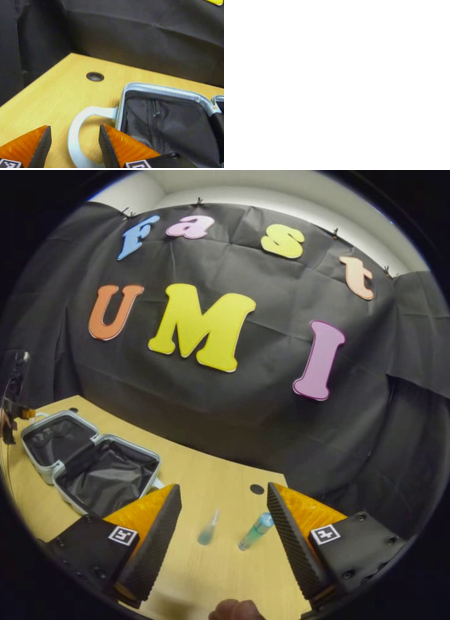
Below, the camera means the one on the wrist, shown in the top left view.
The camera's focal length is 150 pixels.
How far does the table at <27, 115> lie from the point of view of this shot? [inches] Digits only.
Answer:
8.9
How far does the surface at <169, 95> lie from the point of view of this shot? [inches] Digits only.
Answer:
12.4
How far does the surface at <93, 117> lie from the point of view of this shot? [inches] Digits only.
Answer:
11.0
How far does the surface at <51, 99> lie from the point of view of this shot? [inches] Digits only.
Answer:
11.2
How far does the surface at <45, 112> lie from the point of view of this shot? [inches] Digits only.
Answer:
9.8
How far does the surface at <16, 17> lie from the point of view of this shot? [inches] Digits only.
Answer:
15.3
